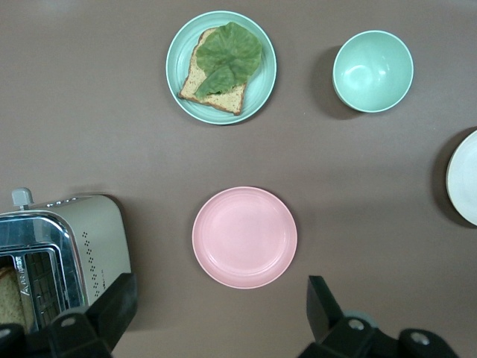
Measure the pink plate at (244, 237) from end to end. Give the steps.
True span ≈ 20.2 cm
Edge pixels: (191, 237), (297, 237)
Apparent span = 297 − 191 = 106 px
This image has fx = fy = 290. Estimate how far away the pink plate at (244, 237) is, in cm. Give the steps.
Depth = focal length × true span ÷ apparent span = 290 × 20.2 ÷ 106 = 55.3 cm
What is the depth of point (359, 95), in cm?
52.6
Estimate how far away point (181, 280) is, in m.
0.582
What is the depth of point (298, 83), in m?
0.540
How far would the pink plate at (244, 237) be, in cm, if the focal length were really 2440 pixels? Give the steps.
Depth = focal length × true span ÷ apparent span = 2440 × 20.2 ÷ 106 = 465.0 cm
